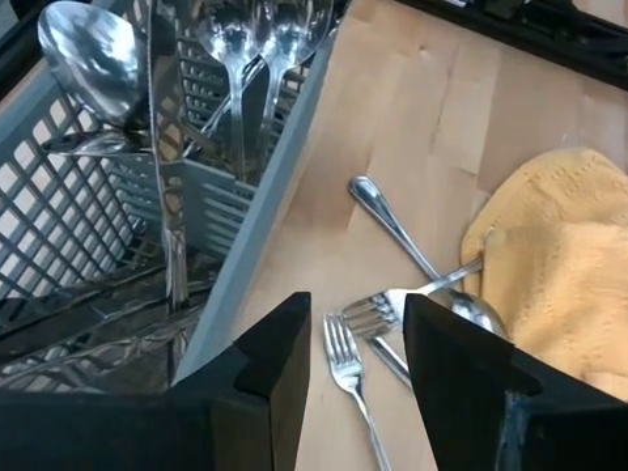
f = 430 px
The camera is separated from the surface at (327, 271) by 31.1 cm.
Going straight from the surface at (543, 407) to the surface at (56, 54) covers 18.2 cm.
Of the surface at (127, 232) and the surface at (366, 21), the shallower in depth is the surface at (127, 232).
Measured in 3D, the distance from the surface at (366, 21) to the surface at (605, 59) is 25.1 cm.
The distance between the lens and the surface at (444, 436) is 7.8 cm.
The range from the camera to the surface at (543, 407) is 5.4 cm.
